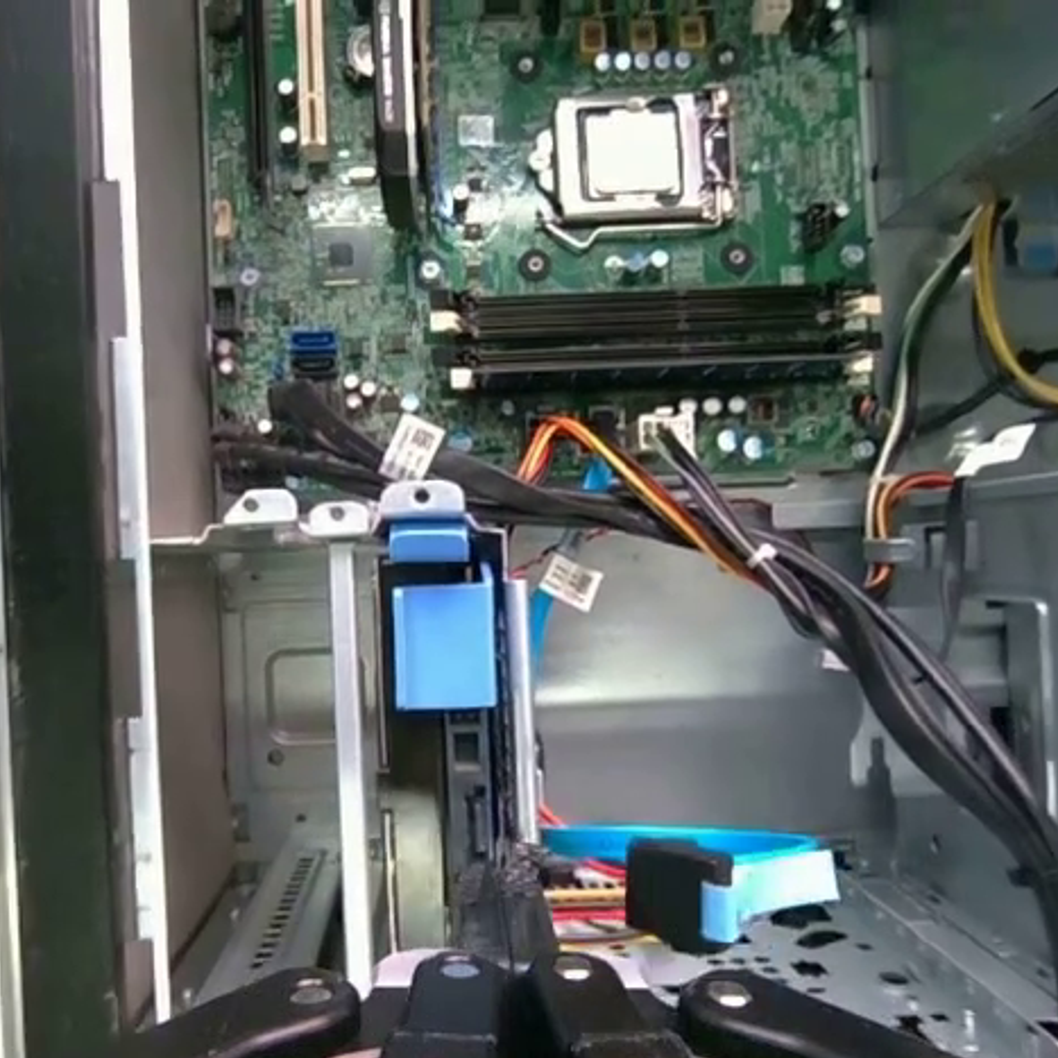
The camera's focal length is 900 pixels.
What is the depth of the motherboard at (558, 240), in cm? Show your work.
True size ≈ 24.4 cm
Edge pixels: (209, 240), (868, 240)
Apparent size = 868 - 209 = 659 px
Distance from the camera = focal length * true size / apparent size = 900 * 24.4 / 659 = 33.3 cm
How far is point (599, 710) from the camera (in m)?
0.35
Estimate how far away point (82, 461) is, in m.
0.17
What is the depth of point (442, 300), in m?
0.31
